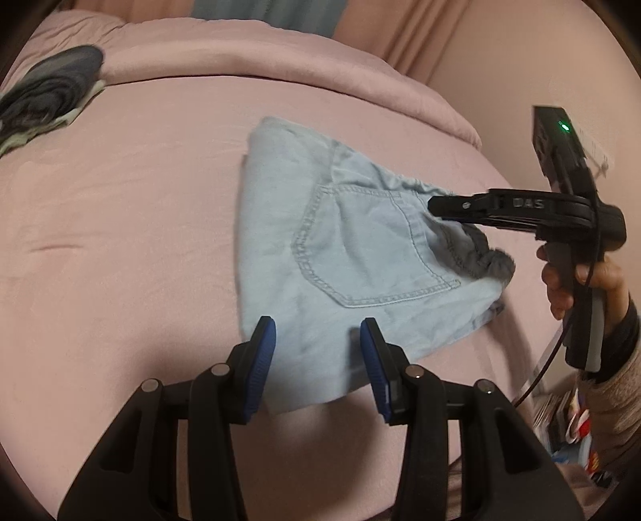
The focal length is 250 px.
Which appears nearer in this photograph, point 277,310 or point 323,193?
point 277,310

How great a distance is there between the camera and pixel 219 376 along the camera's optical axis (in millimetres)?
69

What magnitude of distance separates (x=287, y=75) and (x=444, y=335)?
58.5 centimetres

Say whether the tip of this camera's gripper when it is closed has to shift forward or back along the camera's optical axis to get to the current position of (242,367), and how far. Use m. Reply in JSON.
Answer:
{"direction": "back", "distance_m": 0.055}

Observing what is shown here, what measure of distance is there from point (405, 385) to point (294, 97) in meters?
0.49

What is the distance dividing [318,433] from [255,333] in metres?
0.07

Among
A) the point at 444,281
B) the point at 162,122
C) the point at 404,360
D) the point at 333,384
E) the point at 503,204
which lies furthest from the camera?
the point at 162,122

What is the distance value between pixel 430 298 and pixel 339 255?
73mm

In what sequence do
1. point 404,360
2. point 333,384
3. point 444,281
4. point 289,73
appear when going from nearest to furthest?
1. point 404,360
2. point 333,384
3. point 444,281
4. point 289,73

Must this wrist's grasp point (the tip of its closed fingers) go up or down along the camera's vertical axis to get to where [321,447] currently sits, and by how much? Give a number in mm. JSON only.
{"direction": "down", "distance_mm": 65}

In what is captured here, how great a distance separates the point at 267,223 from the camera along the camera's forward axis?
0.517ft

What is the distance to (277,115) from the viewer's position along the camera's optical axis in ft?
1.07

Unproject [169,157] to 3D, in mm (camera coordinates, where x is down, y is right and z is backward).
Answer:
(-108, -158, -203)

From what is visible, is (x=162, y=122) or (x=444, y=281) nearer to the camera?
(x=444, y=281)

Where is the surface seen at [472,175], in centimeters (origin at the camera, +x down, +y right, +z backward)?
(-21.1, 36.5, -49.7)

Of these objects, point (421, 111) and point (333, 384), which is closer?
point (333, 384)

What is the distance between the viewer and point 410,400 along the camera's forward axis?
0.07 metres

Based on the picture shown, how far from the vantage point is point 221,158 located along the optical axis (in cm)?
22.4

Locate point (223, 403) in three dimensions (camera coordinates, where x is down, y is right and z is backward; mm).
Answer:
(43, -30, -62)

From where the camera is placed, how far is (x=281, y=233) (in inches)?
6.17

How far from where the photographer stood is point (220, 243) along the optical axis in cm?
16.3

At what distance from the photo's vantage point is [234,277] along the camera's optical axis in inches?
5.97

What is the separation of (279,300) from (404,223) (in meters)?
0.12

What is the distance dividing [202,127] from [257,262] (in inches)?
9.02

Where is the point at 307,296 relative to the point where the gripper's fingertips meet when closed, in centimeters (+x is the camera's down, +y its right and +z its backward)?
(-1.5, -0.9, -1.0)

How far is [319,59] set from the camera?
0.45m

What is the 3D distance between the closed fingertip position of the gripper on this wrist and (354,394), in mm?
48
